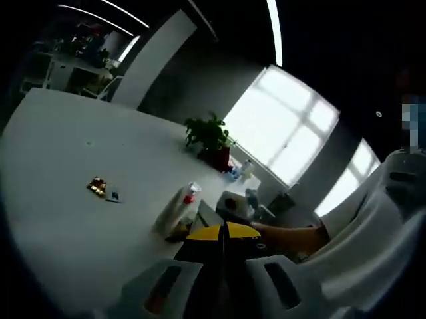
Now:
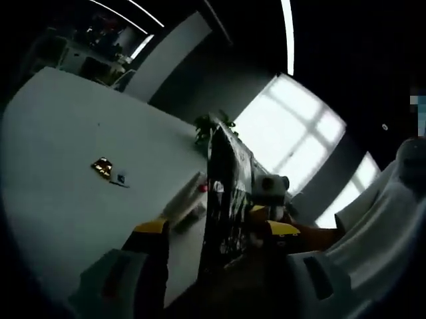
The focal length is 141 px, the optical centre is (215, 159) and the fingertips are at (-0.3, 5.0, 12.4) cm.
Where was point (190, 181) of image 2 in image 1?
[178, 192]
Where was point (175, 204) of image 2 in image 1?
[165, 215]
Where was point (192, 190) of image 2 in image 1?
[179, 202]
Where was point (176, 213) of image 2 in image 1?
[167, 224]
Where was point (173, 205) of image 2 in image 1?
[163, 216]
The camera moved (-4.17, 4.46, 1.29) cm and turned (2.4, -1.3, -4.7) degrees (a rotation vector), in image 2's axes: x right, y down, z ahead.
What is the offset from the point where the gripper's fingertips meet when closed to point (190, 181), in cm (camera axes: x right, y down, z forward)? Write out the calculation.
Same point in image 1: (178, 192)
Lens distortion: too large to triangulate
Estimated depth: about 29.5 cm
Right of the camera: about -5.4 cm
Down from the camera: about 4.5 cm
From the fingertips = (right, down, depth) - fingertips = (-5.4, 4.5, 29.5) - (-0.3, 5.0, 12.4) = (-5.1, -0.5, 17.1) cm
Between the fingers? no
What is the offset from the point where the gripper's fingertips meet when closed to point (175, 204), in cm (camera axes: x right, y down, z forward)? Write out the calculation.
Same point in image 1: (165, 215)
Lens distortion: too large to triangulate
Estimated depth: about 31.5 cm
Right of the camera: about -9.7 cm
Down from the camera: about 10.6 cm
From the fingertips = (right, down, depth) - fingertips = (-9.7, 10.6, 31.5) - (-0.3, 5.0, 12.4) = (-9.4, 5.6, 19.1) cm
Between the fingers? no
